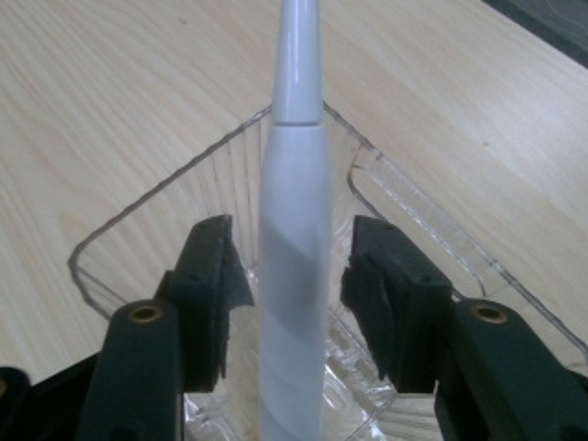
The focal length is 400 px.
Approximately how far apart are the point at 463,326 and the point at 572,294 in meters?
0.210

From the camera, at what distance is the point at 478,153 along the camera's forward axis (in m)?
0.272

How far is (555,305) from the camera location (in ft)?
0.762

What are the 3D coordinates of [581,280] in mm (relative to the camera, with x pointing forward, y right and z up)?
(240, 161, -34)

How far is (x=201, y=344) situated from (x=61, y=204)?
0.644 feet

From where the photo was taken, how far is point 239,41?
0.296 metres

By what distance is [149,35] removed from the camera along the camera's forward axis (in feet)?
0.951

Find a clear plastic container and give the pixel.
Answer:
[142,221]

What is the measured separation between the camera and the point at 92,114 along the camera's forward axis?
25.4 cm

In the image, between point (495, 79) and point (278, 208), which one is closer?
point (278, 208)

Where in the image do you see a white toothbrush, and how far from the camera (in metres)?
[294, 267], 0.100 metres

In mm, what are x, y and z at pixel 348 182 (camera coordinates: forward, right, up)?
(251, 33, 23)

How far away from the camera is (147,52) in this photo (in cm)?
28.3

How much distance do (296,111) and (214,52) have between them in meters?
0.224

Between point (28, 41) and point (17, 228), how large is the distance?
0.156 meters

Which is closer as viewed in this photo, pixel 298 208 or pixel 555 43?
pixel 298 208

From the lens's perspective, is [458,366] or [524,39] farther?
[524,39]

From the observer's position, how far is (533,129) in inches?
11.24

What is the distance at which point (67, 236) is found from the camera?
21.7 cm
